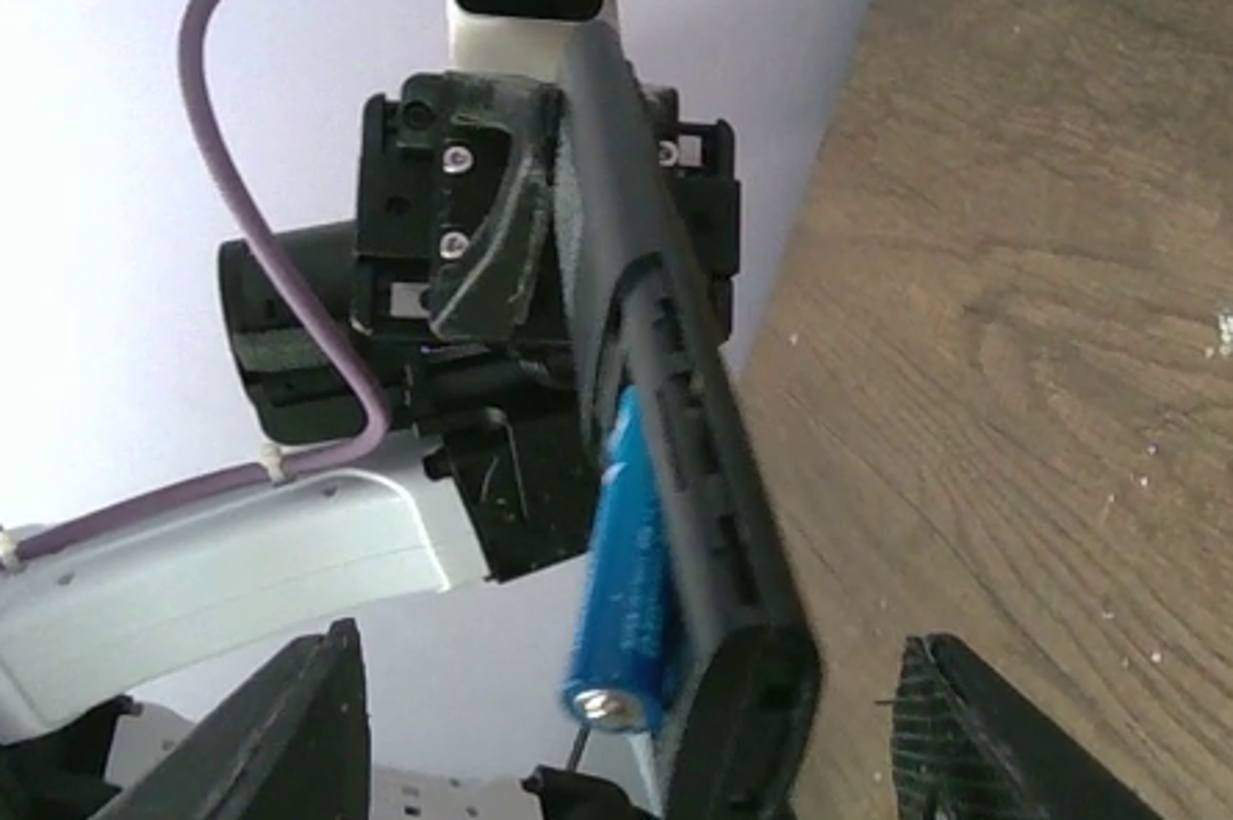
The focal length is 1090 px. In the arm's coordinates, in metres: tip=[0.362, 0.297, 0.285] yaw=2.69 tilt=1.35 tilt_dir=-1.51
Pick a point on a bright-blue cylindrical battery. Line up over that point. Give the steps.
Bright-blue cylindrical battery: at (622, 572)
Spot straight below the gripper: (674, 697)
Offset right in the image ≈ 0.005 m, after correcting for the viewing angle (in raw pixels, the point is left of the landing spot)
Offset up in the image ≈ 0.009 m
Image right, in the arm's axes = (cos(yaw), sin(yaw)) = (cos(2.69), sin(2.69)) = (-0.900, 0.436)
Image up, in the arm's axes = (-sin(yaw), cos(yaw)) = (-0.436, -0.900)
Move = offset right × image right + offset up × image up = 0.005 × (-0.900, 0.436) + 0.009 × (-0.436, -0.900) = (-0.008, -0.006) m
New position = tip + move = (0.362, 0.297) + (-0.008, -0.006) = (0.354, 0.291) m
Length of the move = √((-0.008)² + (-0.006)²) = 0.010 m
Lined up to begin with (within 0.02 m)? 0.010 < 0.02, so yes
